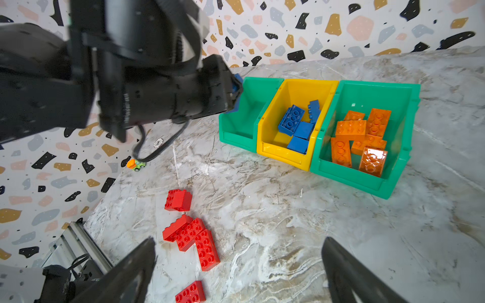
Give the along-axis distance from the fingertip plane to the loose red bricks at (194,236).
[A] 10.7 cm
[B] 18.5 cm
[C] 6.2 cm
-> B
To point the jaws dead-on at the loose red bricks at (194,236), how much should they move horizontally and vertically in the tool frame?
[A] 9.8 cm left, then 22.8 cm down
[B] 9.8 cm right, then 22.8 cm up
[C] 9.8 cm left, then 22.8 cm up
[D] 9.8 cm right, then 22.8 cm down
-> A
